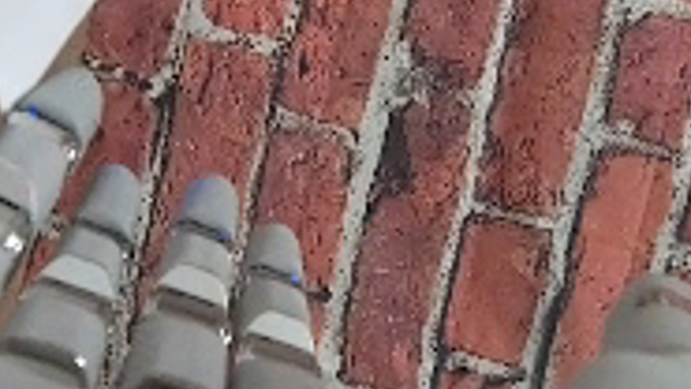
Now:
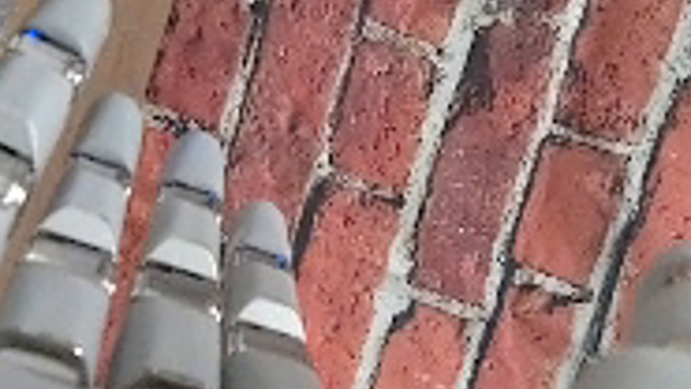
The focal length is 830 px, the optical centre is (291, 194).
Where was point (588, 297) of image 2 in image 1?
[522, 376]
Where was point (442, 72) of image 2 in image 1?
[359, 157]
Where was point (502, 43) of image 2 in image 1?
[418, 123]
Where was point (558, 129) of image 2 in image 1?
[479, 206]
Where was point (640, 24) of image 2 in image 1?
[552, 96]
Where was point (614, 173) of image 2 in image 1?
[538, 248]
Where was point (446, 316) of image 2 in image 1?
out of view
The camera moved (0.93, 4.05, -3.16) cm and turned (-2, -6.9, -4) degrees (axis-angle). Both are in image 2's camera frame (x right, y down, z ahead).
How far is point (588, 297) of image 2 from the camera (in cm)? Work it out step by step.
In image 1: (522, 376)
Lens distortion: small, but non-square pixels can throw off triangulation
Estimated depth ≈ 57.0 cm
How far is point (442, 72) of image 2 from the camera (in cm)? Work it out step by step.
In image 1: (359, 157)
Lens distortion: small, but non-square pixels can throw off triangulation
Estimated depth ≈ 57.0 cm
